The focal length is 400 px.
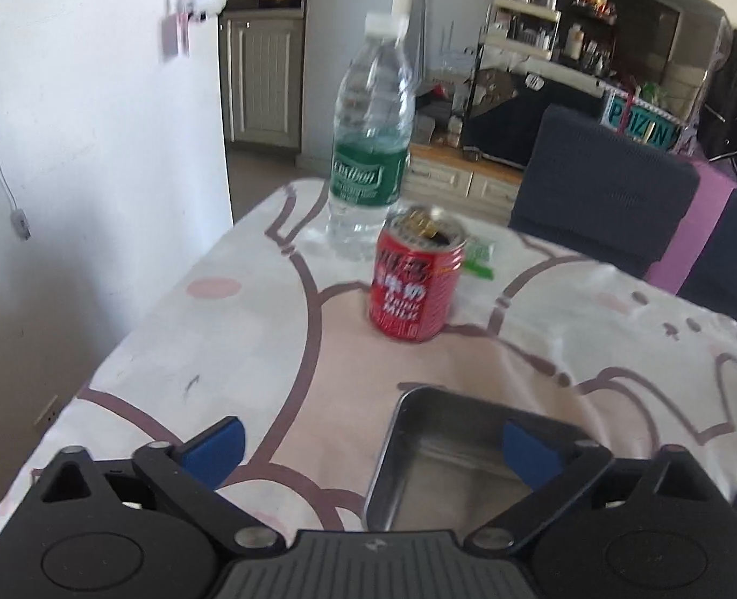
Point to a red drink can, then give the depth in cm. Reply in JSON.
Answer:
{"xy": [419, 279], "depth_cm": 27.8}

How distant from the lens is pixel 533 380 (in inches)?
11.93

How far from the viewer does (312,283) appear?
361mm

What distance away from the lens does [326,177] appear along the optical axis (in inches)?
83.62

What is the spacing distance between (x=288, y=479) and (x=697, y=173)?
3.031ft

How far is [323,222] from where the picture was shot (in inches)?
17.16

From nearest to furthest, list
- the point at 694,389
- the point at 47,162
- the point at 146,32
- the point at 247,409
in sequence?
the point at 247,409
the point at 694,389
the point at 47,162
the point at 146,32

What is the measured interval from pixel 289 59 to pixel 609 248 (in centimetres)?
182.4

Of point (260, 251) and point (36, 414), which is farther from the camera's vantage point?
point (36, 414)

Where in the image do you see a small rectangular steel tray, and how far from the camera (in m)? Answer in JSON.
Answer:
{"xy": [445, 466], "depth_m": 0.245}

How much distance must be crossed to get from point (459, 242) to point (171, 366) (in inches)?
9.23

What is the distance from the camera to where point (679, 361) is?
0.334 metres

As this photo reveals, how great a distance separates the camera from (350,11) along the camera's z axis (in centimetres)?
154.0

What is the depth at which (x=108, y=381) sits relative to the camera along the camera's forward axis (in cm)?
26.2

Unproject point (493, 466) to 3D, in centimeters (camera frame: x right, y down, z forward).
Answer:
(8.4, 11.1, 24.4)

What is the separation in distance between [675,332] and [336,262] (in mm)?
396

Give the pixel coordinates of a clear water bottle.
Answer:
(369, 149)

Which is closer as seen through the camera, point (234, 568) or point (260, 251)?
point (234, 568)

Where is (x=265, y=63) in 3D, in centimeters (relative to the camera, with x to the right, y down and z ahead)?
(-56.1, -129.7, 187.8)

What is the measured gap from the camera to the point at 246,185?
201.1 centimetres
